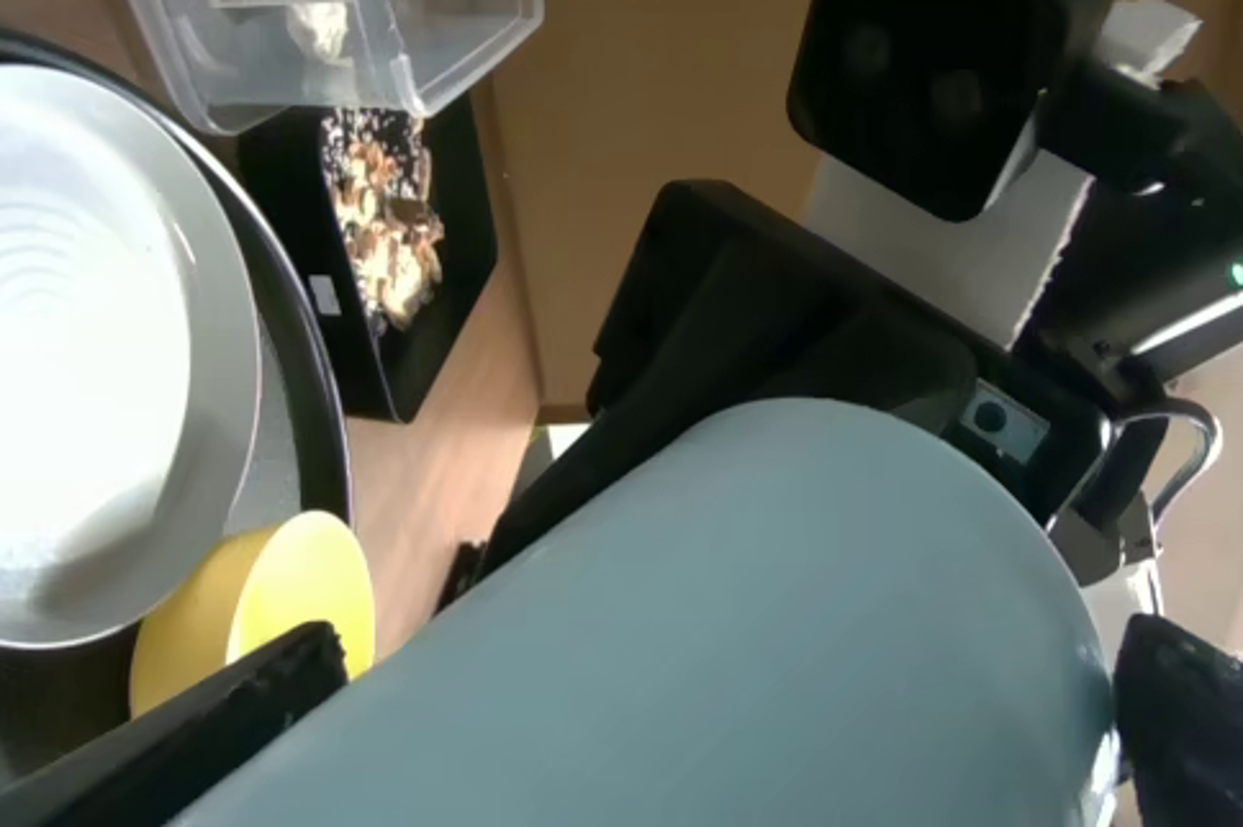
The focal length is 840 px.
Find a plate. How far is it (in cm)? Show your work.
Location: (68, 211)
Edges: (86, 80), (86, 640)
Size in the image = 640 − 80 = 560 px
Actual size ≈ 18.8 cm
Distance = focal length × actual size / size in the image = 840 × 18.8 / 560 = 28.2 cm
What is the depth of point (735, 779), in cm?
6.7
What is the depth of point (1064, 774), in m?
0.081
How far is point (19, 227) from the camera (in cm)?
27.1
